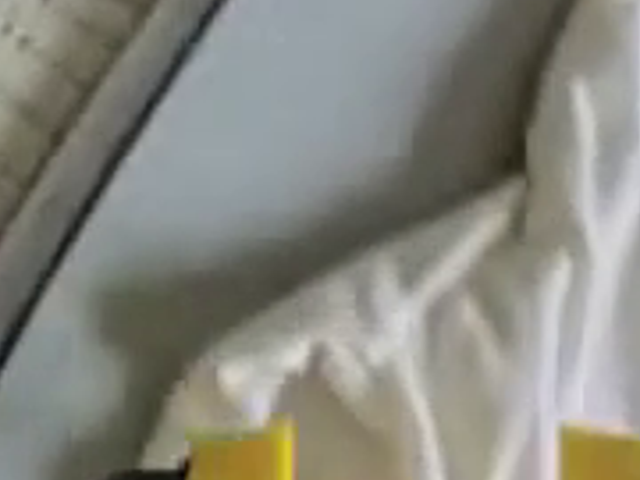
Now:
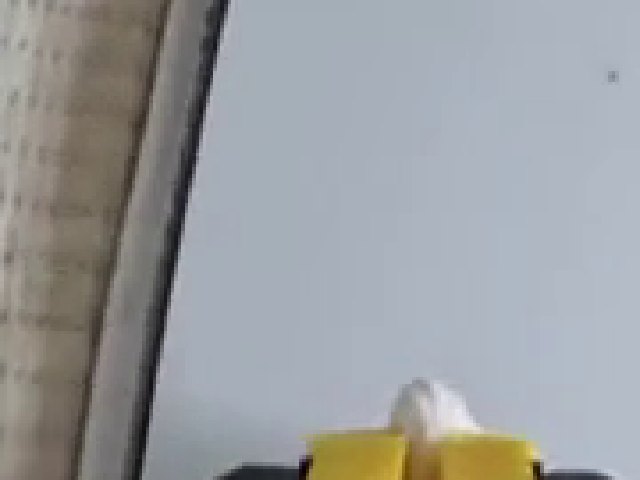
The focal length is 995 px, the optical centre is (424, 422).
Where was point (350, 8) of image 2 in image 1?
out of view
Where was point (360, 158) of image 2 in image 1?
out of view
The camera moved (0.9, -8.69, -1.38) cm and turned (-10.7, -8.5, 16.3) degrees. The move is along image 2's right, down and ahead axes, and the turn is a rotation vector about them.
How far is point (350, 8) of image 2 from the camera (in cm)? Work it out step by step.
Match in image 1: out of view, so can't triangulate
Depth ≈ 22.9 cm
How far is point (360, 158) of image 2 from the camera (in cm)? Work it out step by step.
Match in image 1: out of view, so can't triangulate
Depth ≈ 22.6 cm
